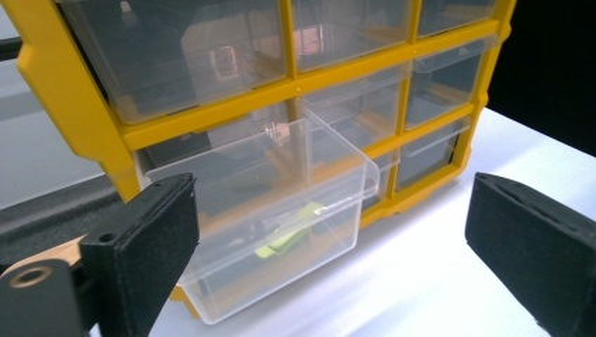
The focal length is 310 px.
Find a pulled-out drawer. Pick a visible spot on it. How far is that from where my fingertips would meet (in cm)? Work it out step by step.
Where the fingertips would meet: pixel (324, 188), depth: about 11.4 cm
Pulled-out drawer: pixel (281, 211), depth: about 14.8 cm
Forward = object depth - fingertip depth = 14.8 - 11.4 = 3.4 cm
Right of the fingertips: about -1.8 cm
Down from the fingertips: about 1.3 cm
Total distance = sqrt(forward^2 + right^2 + down^2) = sqrt(3.4^2 + (-1.8)^2 + 1.3^2) = 4.1 cm
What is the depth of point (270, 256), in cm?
18.3
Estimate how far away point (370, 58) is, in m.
0.249
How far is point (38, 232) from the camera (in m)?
1.195
